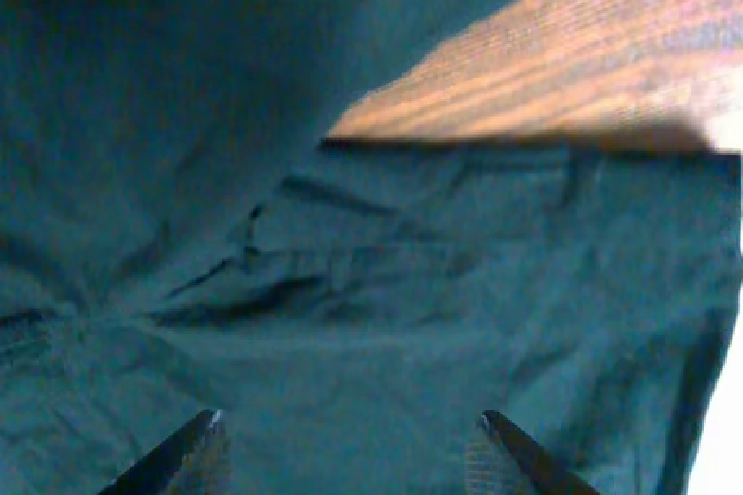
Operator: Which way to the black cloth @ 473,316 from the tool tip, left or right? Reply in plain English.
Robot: Relative to my fingers, the black cloth @ 473,316 is on my right.
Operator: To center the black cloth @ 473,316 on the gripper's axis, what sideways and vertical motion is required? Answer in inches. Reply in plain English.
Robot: In gripper coordinates, pointing the fingers straight at the black cloth @ 473,316 calls for a shift of 2.1 in to the right and 2.1 in down.
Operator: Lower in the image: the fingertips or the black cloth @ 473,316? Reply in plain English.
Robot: In the image, the fingertips appear lower than the black cloth @ 473,316.
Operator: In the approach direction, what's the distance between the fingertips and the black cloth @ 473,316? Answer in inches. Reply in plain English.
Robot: For the fingertips to be even with the black cloth @ 473,316, the arm must advance 4.8 in.
